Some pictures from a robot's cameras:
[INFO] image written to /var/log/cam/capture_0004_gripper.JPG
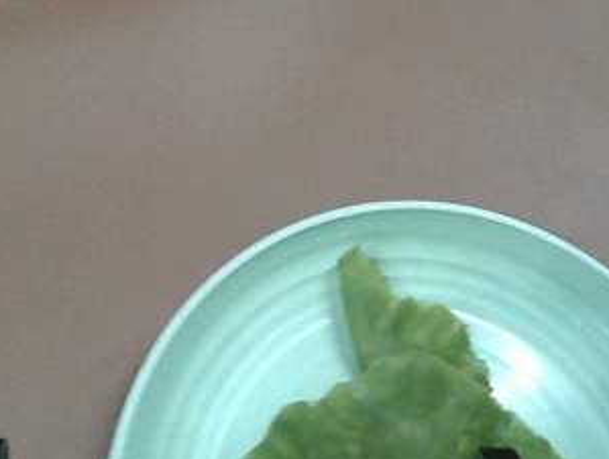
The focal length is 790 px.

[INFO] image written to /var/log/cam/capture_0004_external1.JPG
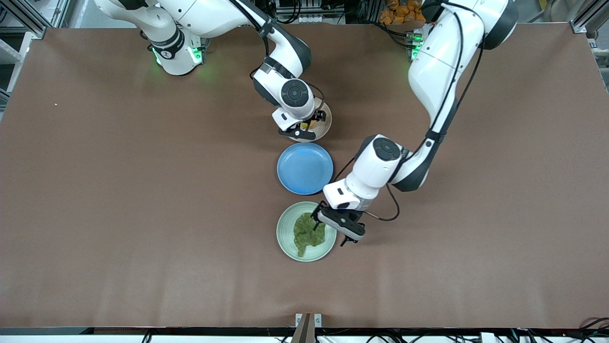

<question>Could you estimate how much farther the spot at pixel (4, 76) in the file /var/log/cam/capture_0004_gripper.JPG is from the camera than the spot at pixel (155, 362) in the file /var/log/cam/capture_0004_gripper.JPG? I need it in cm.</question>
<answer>6.4 cm</answer>
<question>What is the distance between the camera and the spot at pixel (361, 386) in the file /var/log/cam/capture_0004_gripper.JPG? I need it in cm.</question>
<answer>25.1 cm</answer>
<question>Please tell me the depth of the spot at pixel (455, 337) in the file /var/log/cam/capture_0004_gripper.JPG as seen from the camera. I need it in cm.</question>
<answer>26.2 cm</answer>
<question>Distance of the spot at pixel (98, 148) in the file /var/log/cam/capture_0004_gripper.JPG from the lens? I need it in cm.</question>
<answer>29.9 cm</answer>
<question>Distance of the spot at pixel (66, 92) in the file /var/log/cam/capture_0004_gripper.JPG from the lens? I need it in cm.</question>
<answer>30.7 cm</answer>
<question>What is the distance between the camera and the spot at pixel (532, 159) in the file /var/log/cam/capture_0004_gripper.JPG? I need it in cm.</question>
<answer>31.9 cm</answer>
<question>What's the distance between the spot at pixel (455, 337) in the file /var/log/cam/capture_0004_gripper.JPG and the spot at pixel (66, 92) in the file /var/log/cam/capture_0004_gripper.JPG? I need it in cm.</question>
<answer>17.5 cm</answer>
